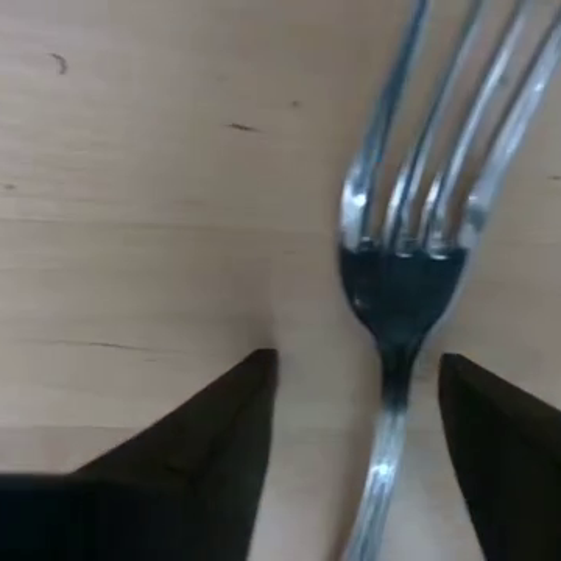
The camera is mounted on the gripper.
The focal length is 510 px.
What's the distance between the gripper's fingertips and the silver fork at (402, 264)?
2.6cm
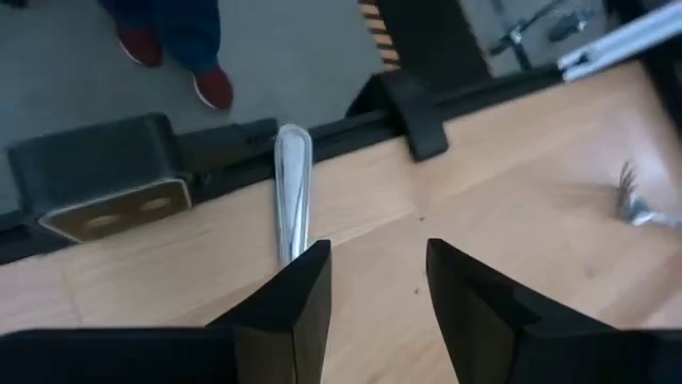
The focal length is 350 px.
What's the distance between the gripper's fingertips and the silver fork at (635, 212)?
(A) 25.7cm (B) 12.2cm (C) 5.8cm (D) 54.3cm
(A)
